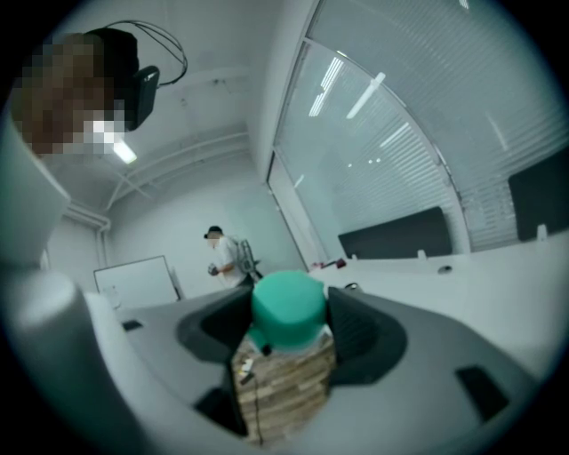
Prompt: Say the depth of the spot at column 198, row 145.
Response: 213.4 cm.

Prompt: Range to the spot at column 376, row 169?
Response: 63.6 cm.

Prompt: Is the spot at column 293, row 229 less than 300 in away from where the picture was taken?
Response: Yep.

